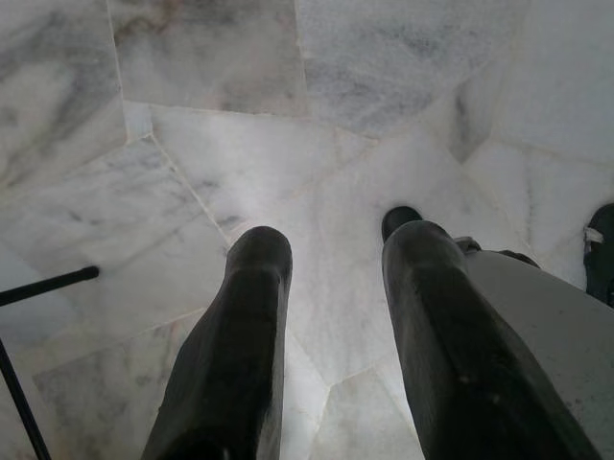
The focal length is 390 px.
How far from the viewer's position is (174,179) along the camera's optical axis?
0.629 meters

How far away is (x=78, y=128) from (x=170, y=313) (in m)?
0.346

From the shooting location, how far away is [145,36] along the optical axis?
0.604 metres

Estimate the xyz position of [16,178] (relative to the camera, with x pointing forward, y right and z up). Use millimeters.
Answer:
(658, -506, 89)

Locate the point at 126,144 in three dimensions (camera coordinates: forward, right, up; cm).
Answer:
(63.0, -30.3, 14.1)

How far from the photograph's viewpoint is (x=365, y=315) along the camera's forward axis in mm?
622

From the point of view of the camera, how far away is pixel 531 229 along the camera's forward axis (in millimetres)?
572

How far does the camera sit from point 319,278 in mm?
623

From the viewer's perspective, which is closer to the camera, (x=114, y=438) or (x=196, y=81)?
(x=196, y=81)

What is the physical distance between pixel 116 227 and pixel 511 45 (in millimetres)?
678

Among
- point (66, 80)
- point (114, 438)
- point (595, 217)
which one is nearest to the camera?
point (595, 217)

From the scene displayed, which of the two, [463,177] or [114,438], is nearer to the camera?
[463,177]

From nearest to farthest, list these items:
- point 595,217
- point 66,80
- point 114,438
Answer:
point 595,217 → point 66,80 → point 114,438

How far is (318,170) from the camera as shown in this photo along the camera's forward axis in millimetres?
601

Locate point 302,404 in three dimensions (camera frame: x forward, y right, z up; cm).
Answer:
(65.6, -1.3, -30.0)

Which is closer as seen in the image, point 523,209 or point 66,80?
point 523,209

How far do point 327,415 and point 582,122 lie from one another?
1.979 ft

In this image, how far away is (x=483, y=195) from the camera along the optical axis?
57.6 cm

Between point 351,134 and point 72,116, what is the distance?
0.463 metres

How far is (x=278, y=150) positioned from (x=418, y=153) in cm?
21.5

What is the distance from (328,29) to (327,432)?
654mm

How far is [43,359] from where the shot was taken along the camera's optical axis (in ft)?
2.300

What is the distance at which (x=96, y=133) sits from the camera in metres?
0.633
